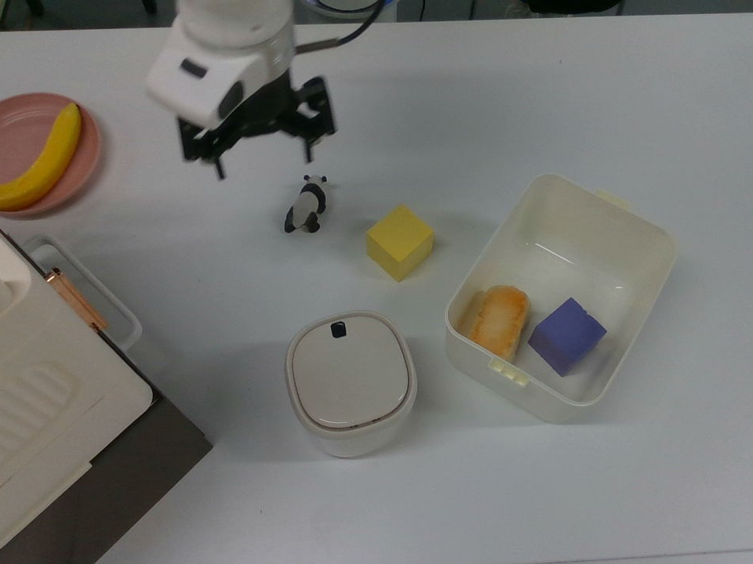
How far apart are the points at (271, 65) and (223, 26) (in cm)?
5.6
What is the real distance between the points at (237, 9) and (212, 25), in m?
0.026
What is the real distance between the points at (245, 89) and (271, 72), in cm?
2.7
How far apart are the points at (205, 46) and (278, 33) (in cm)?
5.5
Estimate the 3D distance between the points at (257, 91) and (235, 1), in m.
0.105
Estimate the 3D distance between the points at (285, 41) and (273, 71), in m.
0.026
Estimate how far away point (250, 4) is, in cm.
49.1
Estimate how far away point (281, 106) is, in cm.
61.8
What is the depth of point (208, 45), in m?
0.521
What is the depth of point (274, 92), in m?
0.593
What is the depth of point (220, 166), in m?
0.704
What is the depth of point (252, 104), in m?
0.594
